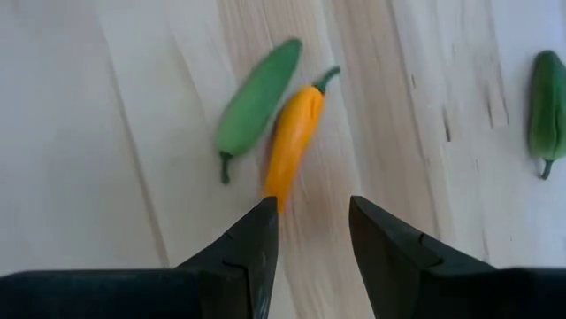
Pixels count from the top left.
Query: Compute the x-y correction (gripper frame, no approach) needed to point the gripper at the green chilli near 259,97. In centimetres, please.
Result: Left: 2.1 centimetres, up: 4.0 centimetres.
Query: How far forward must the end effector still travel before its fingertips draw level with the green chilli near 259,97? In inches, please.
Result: 0.5 inches.
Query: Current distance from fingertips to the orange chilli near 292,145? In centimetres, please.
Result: 2.6 centimetres.
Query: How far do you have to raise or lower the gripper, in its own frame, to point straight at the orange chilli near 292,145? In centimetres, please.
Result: Up: 2.3 centimetres.
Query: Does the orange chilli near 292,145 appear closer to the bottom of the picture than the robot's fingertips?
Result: No.
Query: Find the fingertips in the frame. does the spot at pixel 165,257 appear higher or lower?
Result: Lower.
